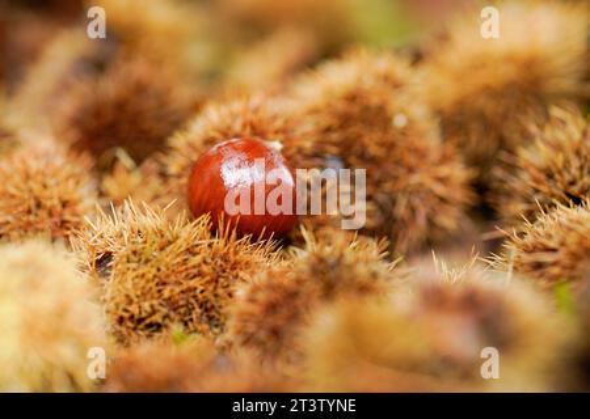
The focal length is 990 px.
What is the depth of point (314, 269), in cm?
23.3
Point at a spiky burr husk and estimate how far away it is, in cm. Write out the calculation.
Position in the image: (437, 338)
Opposite edges: (306, 348), (565, 327)
Apparent span = √((565 - 306)² + (348 - 327)²) = 260 px
Real span ≈ 5.5 cm
Distance from the camera = focal length × real span / apparent span = 990 × 5.5 / 260 = 20.9 cm
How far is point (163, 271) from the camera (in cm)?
23.9
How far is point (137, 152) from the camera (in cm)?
32.8
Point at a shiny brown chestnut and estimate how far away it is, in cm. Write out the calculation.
Position in the image: (245, 187)
Opposite edges: (194, 164), (295, 212)
Apparent span = √((295 - 194)² + (212 - 164)²) = 112 px
Real span ≈ 2.9 cm
Distance from the camera = focal length × real span / apparent span = 990 × 2.9 / 112 = 25.6 cm
